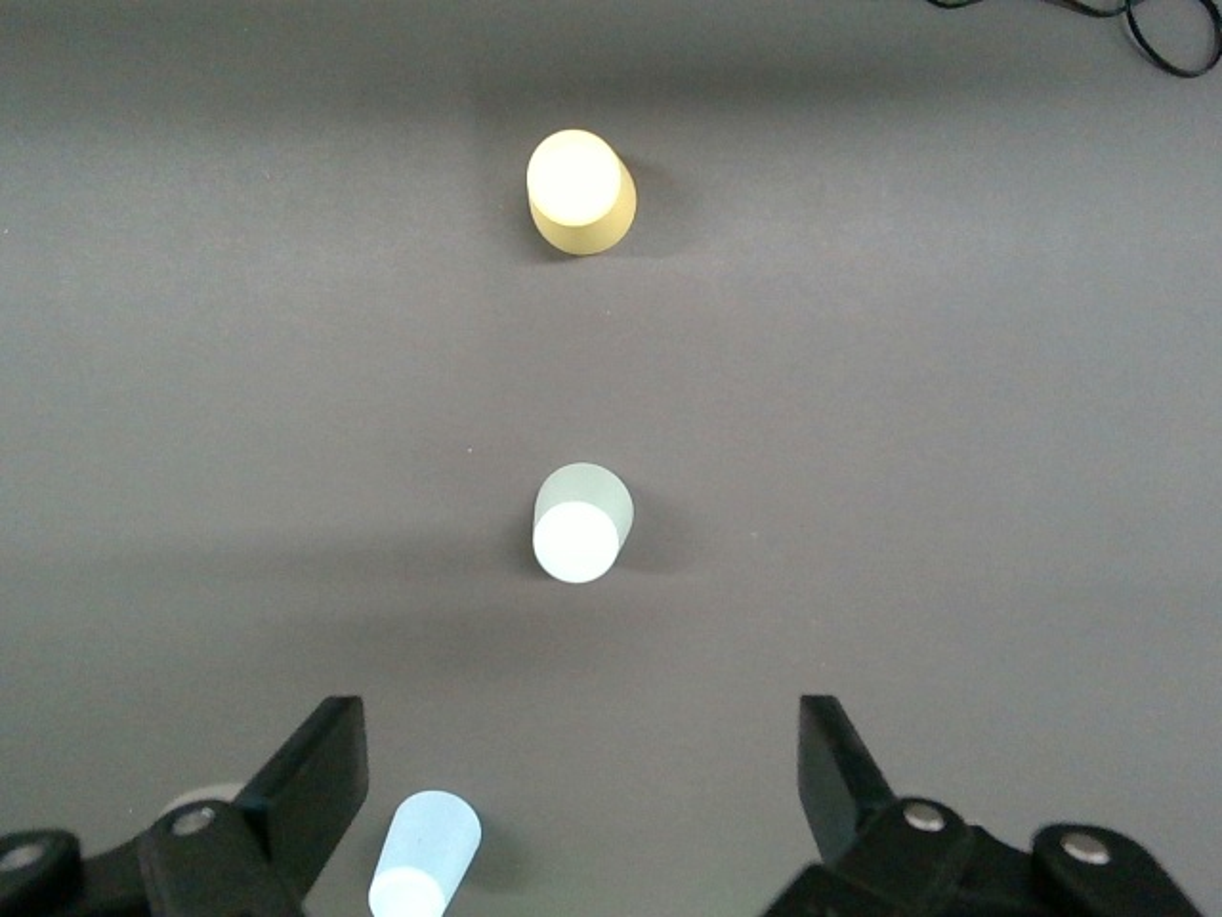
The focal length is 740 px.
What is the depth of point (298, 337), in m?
0.55
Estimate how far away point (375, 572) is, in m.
0.59
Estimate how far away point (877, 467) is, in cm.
55.9
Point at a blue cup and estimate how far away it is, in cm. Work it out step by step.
Pixel: (422, 854)
Opposite edges: (382, 845), (466, 872)
Apparent size = √((466 - 382)² + (872 - 845)²) = 88 px
Actual size ≈ 6.9 cm
Depth = focal length × actual size / apparent size = 740 × 6.9 / 88 = 58.0 cm
